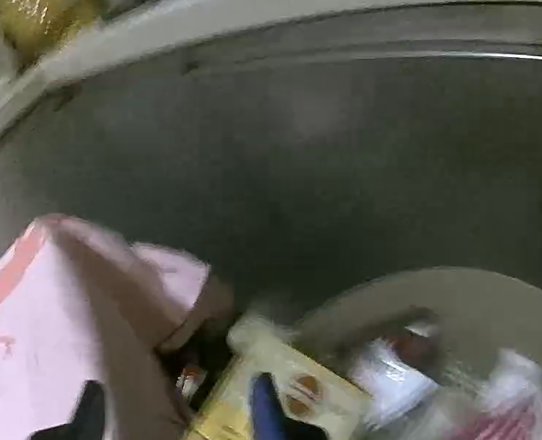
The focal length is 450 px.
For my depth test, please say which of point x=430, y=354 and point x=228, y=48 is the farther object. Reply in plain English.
Point x=228, y=48 is the farther one.
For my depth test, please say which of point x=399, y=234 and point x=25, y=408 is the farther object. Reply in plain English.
Point x=399, y=234 is the farther one.
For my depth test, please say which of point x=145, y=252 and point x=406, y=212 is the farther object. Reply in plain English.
Point x=145, y=252 is the farther one.
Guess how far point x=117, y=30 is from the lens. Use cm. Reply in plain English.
It's roughly 46.2 centimetres from the lens.
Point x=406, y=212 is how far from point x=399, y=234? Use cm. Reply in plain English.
Roughly 3.4 centimetres in a straight line.
